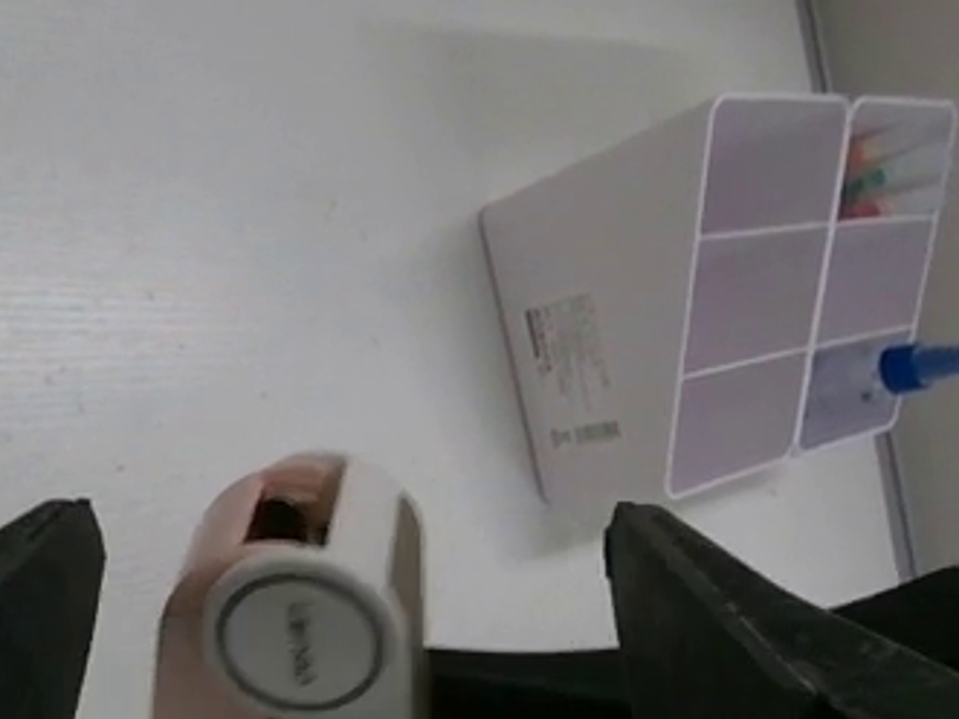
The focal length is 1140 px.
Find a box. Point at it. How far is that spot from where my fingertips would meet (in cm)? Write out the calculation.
Where the fingertips would meet: pixel (351, 525), depth ≈ 14.9 cm
Box: pixel (699, 282), depth ≈ 44.9 cm
Forward = object depth - fingertip depth = 44.9 - 14.9 = 30.0 cm
Right of the fingertips ≈ 12.6 cm
Down from the fingertips ≈ -6.3 cm
Total distance = sqrt(forward^2 + right^2 + down^2) = sqrt(30.0^2 + 12.6^2 + (-6.3)^2) = 33.1 cm
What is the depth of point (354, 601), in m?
0.131
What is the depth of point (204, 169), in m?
0.431
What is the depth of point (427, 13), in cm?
51.5
